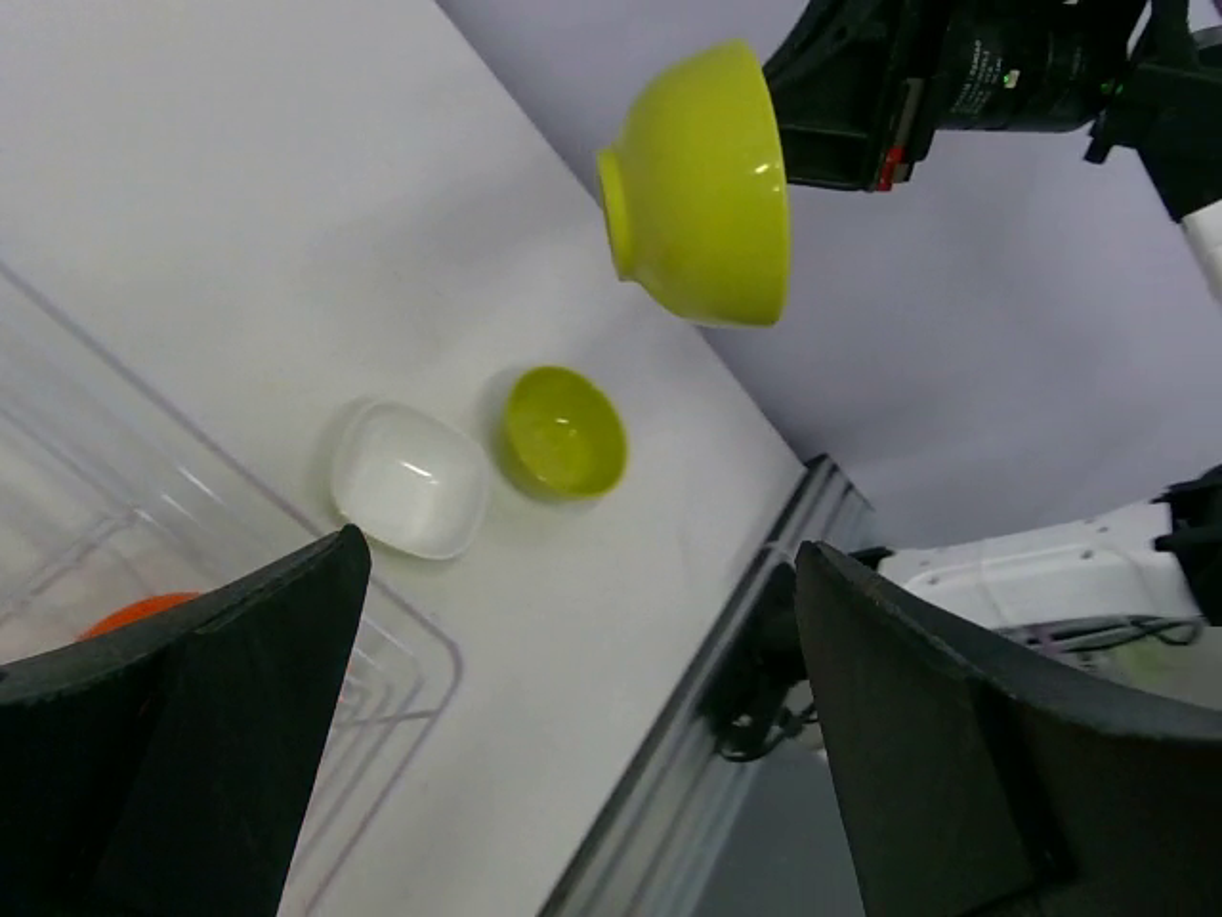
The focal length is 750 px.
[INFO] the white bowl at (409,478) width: 11 centimeters
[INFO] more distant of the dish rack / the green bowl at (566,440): the green bowl
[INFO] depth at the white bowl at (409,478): 53 centimeters
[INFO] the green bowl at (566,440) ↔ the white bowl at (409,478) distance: 14 centimeters
